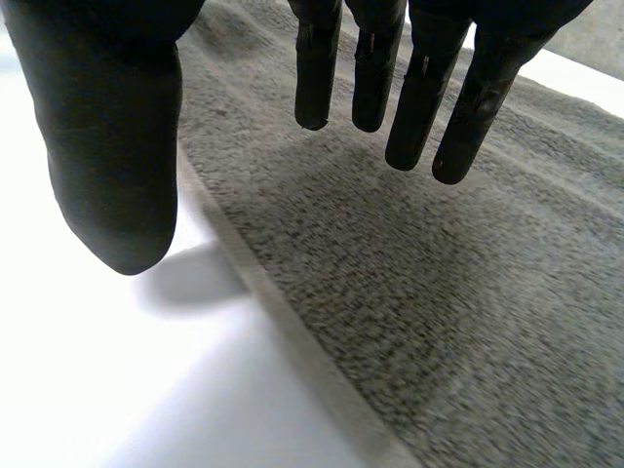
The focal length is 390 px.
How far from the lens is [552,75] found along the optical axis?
1.700ft

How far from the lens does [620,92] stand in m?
0.518

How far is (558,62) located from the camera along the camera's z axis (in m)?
0.571
